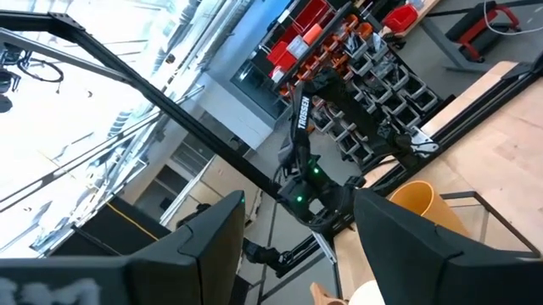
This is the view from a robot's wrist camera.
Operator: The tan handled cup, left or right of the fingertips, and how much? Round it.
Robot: 22 cm right
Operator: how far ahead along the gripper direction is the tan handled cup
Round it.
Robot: around 29 cm
